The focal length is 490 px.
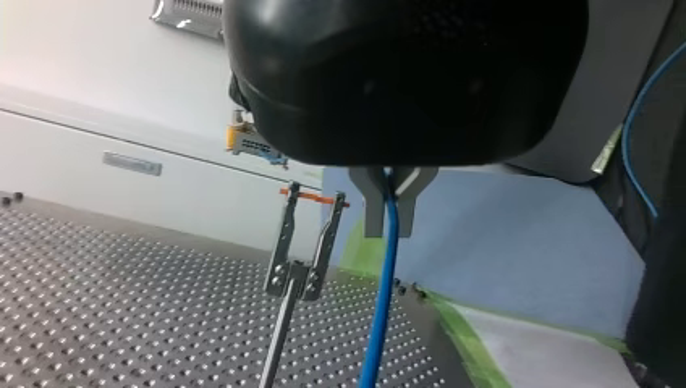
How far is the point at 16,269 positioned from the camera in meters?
0.431

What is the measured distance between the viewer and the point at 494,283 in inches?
35.33

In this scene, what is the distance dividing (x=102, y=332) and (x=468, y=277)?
67.0 cm

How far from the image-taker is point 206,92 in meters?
1.283

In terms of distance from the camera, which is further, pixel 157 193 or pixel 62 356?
pixel 157 193

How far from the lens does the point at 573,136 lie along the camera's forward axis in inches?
46.66

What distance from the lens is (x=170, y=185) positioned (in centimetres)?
107.6

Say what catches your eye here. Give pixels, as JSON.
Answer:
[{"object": "blue cable", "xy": [381, 307]}, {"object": "clip post", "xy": [300, 259]}]

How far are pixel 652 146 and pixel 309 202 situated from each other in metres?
0.745

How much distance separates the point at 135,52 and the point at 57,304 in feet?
3.353

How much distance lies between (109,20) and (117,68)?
117 millimetres

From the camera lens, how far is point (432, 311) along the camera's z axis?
0.628 metres

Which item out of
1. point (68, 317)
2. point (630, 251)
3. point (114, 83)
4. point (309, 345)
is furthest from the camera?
point (114, 83)

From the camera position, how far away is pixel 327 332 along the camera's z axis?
48.2 centimetres

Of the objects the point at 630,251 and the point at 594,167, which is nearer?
the point at 630,251

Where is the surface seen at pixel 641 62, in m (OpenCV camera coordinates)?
(0.658, -0.331, 1.107)

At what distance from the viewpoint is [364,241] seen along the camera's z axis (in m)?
0.720

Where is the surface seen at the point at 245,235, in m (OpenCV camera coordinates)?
(-0.236, 0.059, 1.121)
